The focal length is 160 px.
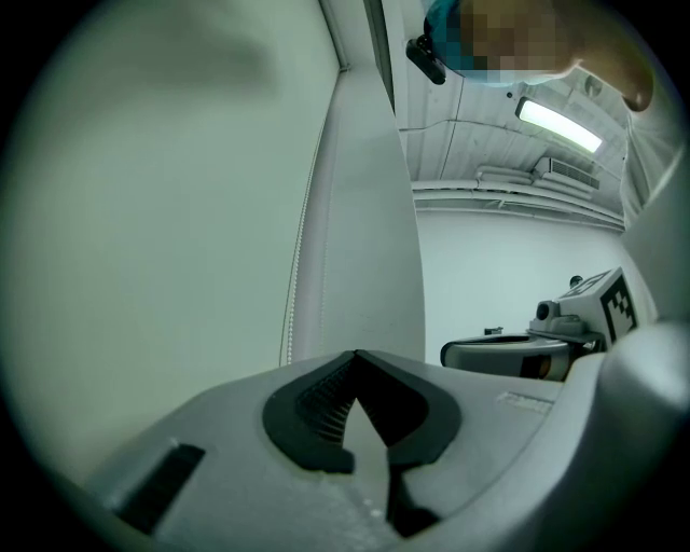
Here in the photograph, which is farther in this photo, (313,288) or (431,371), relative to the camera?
(313,288)

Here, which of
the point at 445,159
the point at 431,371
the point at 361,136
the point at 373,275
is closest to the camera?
the point at 431,371

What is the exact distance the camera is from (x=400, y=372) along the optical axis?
72 millimetres

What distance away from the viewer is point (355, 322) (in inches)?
9.11

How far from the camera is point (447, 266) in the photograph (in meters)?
1.622

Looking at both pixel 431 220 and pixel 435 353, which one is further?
pixel 431 220

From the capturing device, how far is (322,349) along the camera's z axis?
0.762ft

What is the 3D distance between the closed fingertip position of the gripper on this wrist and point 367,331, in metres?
0.119

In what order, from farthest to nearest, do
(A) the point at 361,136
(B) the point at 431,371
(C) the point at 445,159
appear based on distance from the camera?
(C) the point at 445,159
(A) the point at 361,136
(B) the point at 431,371

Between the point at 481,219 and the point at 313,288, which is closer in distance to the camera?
the point at 313,288

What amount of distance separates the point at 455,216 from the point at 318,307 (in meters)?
2.142

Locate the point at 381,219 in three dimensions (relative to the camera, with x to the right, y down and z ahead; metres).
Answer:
(0.054, -0.093, 0.260)

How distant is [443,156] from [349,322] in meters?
2.035

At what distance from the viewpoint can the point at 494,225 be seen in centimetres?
157.2

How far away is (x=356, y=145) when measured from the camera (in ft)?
1.054

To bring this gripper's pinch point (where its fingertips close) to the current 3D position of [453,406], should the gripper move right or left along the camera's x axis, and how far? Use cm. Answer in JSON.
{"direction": "right", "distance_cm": 2.9}

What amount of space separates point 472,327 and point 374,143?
6.099ft

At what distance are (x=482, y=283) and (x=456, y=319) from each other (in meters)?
0.511

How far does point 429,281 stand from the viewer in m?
1.634

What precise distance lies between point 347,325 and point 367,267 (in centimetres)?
9.1

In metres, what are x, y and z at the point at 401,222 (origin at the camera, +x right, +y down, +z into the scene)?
(0.086, -0.085, 0.250)

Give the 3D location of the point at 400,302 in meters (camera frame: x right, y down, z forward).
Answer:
(0.073, 0.039, 0.221)

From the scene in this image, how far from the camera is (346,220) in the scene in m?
0.276

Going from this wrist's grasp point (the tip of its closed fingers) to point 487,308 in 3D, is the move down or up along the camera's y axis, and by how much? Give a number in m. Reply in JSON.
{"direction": "down", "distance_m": 0.311}

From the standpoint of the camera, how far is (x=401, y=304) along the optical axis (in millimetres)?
220

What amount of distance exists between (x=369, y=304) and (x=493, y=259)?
2083 mm

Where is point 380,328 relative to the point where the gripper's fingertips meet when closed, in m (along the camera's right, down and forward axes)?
(0.036, 0.022, 0.110)
